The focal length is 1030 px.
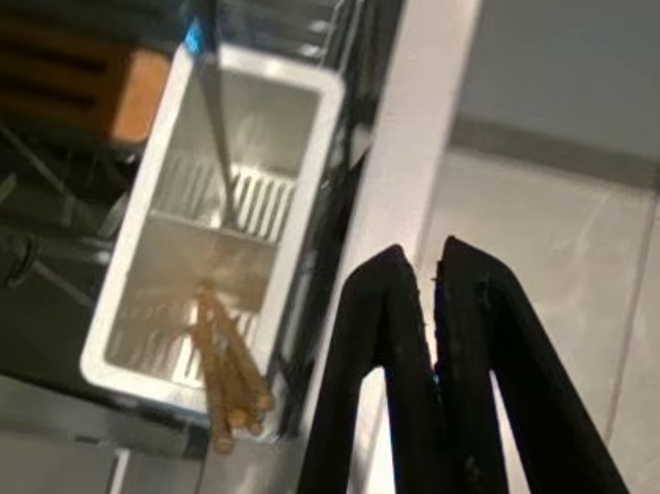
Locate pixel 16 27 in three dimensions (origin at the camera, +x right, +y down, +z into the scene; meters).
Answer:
(-0.163, -0.113, 0.540)

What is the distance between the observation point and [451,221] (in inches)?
41.94

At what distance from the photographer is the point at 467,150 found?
1075mm

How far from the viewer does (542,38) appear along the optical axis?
0.767 m

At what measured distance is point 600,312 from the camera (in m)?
1.034

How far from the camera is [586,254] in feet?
3.429

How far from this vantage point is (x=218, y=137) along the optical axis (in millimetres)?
526

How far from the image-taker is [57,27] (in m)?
0.540

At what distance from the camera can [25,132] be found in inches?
21.30

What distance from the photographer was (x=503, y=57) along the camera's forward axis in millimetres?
812

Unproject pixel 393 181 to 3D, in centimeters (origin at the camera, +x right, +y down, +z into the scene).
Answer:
(1.6, -1.6, 26.1)

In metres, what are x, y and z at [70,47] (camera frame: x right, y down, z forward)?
(-0.131, -0.099, 0.523)
